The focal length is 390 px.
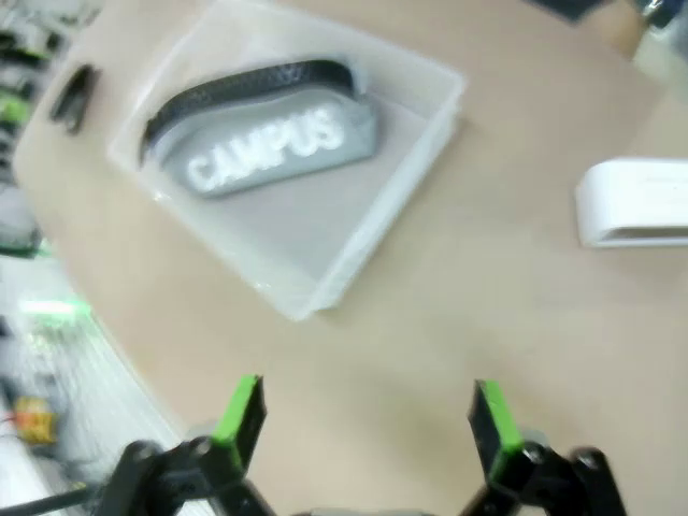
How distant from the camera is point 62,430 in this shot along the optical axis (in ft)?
2.082

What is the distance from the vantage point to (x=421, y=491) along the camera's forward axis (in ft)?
0.964

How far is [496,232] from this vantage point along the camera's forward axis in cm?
30.4

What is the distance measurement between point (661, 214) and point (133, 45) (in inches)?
27.47

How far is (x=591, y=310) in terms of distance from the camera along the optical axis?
0.889ft

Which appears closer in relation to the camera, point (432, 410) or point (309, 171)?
point (432, 410)

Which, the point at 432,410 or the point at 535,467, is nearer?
the point at 535,467

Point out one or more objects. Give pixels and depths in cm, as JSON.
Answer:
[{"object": "white rounded box", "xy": [633, 201], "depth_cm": 21.0}]

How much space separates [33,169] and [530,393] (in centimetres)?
83.6

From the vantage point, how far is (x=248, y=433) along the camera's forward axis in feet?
0.361

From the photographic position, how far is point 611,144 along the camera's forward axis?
0.279 metres

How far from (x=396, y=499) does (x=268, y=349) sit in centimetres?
18.2

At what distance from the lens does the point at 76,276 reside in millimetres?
461

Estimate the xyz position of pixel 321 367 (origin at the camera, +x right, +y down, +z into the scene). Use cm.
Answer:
(-2.0, 9.0, 33.6)

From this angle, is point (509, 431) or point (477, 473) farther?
point (477, 473)

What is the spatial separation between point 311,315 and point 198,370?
0.467 feet

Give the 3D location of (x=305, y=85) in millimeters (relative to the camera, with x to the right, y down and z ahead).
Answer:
(-30, -140, 279)

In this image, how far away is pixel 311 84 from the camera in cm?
27.7
